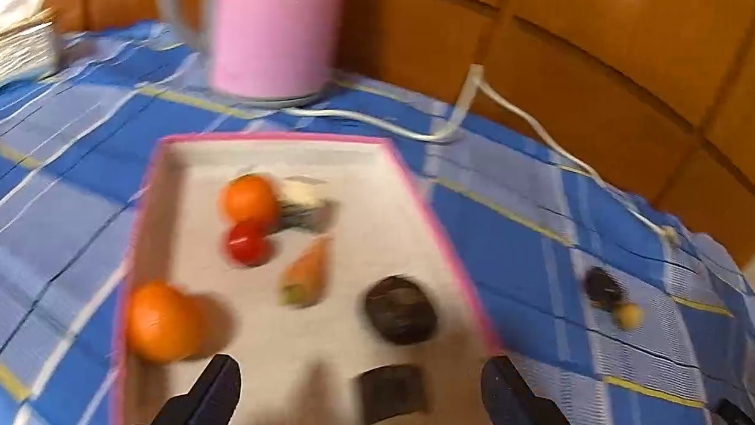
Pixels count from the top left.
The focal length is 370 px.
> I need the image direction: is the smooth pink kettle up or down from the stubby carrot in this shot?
up
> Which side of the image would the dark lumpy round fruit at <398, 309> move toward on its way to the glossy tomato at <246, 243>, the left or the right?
left
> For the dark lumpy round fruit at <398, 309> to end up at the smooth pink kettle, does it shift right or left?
left
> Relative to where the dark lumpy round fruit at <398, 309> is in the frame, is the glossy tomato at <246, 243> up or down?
up
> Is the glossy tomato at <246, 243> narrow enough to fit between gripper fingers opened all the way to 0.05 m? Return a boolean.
true
